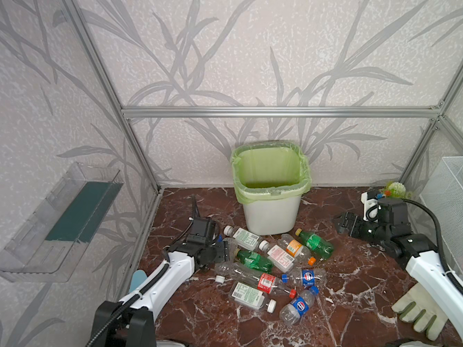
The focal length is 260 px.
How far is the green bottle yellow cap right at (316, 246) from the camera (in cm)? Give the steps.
Real span ~ 13.7 cm
Edges: (300, 238), (333, 254)
Span in the image = sqrt((333 - 300)**2 + (254 - 238)**2) = 37 px
Depth = focal length * real span / span in the image = 260 * 13.7 / 37 = 96.3 cm
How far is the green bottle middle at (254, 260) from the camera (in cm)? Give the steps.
Real span ~ 16.0 cm
Edges: (235, 250), (272, 269)
Span in the image = sqrt((272 - 235)**2 + (269 - 250)**2) = 42 px
Depth = focal length * real span / span in the image = 260 * 16.0 / 42 = 99.0 cm
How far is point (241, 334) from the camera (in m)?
0.818
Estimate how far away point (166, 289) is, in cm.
51.3
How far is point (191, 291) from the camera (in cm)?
90.5
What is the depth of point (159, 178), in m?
1.240
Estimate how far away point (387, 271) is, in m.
0.957
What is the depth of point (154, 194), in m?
1.280
